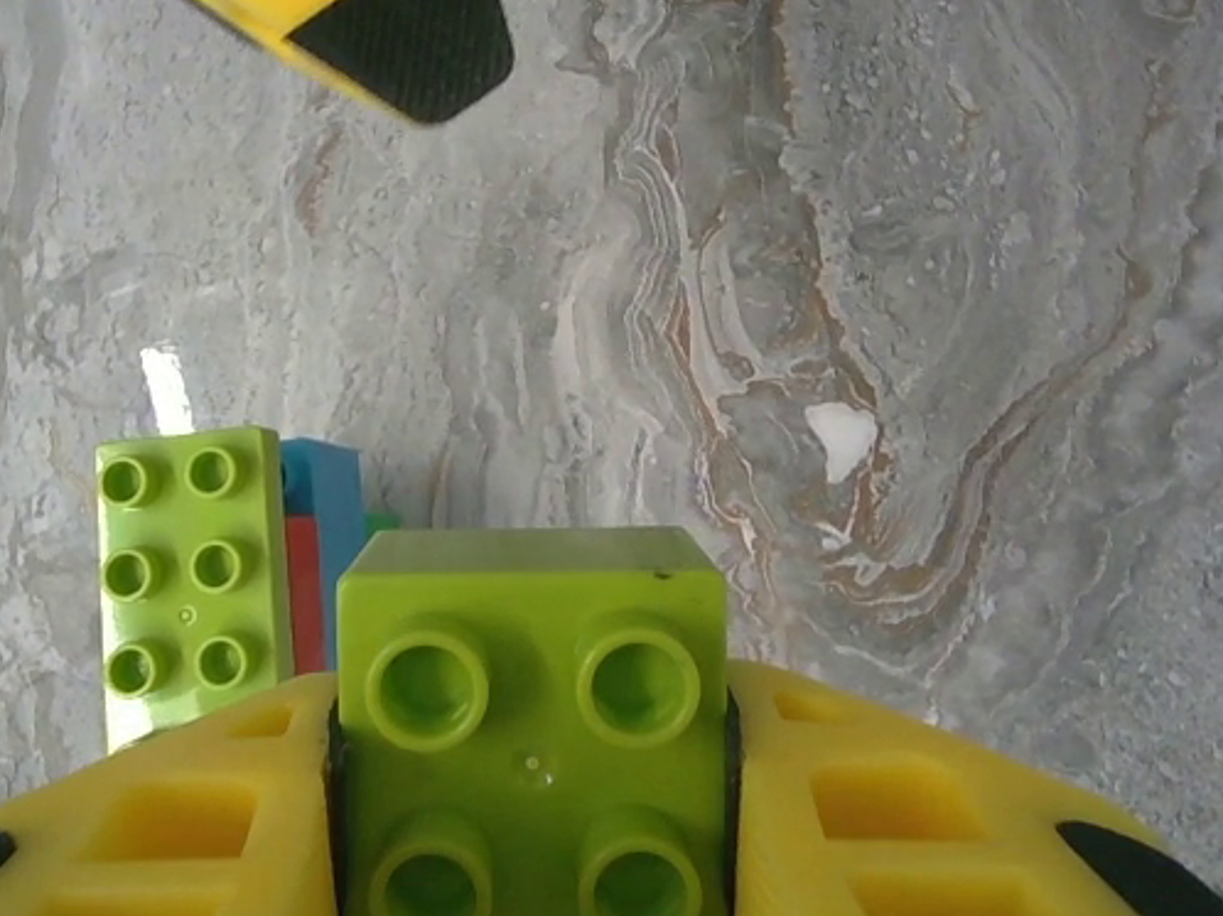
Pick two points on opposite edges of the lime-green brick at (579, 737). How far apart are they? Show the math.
True size ≈ 3.0 cm
Edges: (345, 739), (723, 736)
Size in the image = √((723 − 345)² + (739 − 736)²) = 378 px
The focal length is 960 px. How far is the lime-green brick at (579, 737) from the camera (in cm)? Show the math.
Depth = focal length × true size ÷ size in the image = 960 × 3.0 ÷ 378 = 7.6 cm
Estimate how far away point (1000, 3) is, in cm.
27.5
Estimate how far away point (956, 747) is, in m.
0.07
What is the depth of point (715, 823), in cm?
6.3
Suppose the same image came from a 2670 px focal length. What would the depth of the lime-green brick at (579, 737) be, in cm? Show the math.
Depth = focal length × true size ÷ size in the image = 2670 × 3.0 ÷ 378 = 21.2 cm
